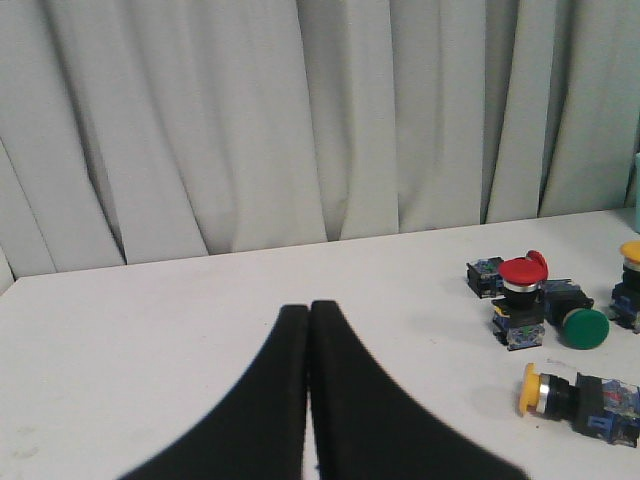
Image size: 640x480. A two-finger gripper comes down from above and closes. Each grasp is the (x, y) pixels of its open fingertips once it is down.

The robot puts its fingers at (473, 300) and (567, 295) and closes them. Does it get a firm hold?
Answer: Yes

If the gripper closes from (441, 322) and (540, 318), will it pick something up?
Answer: No

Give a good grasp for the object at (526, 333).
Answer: [[478, 304], [563, 295]]

